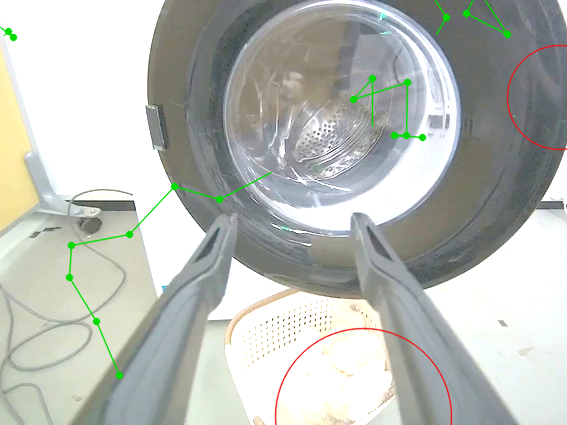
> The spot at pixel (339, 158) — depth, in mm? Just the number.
526
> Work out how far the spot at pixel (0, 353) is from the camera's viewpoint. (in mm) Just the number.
629
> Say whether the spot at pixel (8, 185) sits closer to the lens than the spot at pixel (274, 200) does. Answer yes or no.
no
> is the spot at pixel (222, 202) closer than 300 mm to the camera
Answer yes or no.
no
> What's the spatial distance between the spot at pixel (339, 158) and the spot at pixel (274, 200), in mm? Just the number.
143
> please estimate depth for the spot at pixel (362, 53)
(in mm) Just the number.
423
